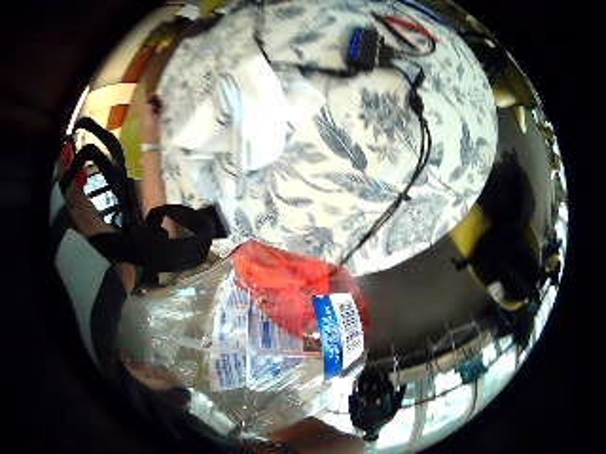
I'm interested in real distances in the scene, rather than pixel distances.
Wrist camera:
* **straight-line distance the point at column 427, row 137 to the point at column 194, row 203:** 40.3 cm
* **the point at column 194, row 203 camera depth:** 23.3 cm
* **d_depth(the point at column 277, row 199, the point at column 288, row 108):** 5.3 cm
